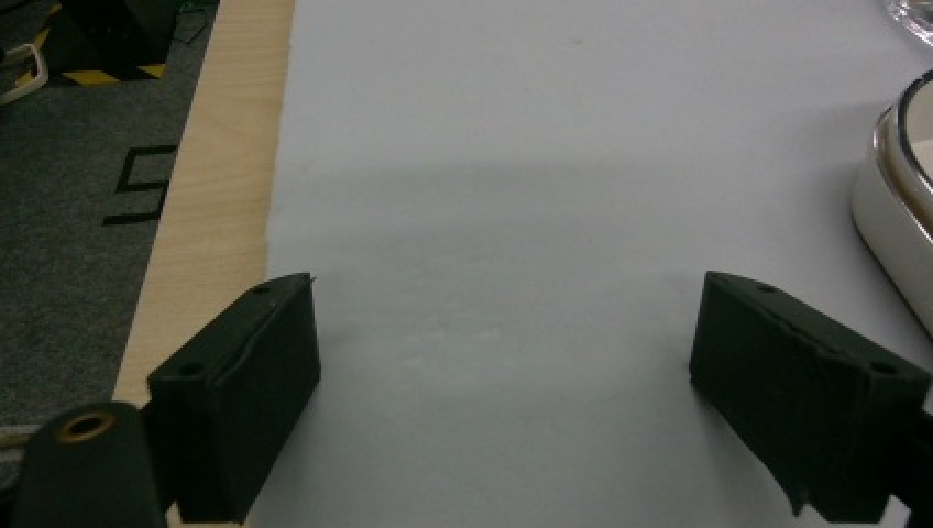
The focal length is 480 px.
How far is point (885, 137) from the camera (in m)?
0.10
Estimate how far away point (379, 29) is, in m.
0.16
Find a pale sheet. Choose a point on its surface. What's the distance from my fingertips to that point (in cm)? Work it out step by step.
Where the fingertips would meet: pixel (507, 296), depth ≈ 11.4 cm
Pale sheet: pixel (553, 152), depth ≈ 13.3 cm
Ahead = object depth - fingertip depth = 13.3 - 11.4 = 1.9 cm
Right of the fingertips ≈ 1.5 cm
Down from the fingertips ≈ -3.8 cm
Total distance = √(ahead² + right² + down²) = √(1.9² + 1.5² + (-3.8)²) = 4.5 cm
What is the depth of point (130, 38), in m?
1.12
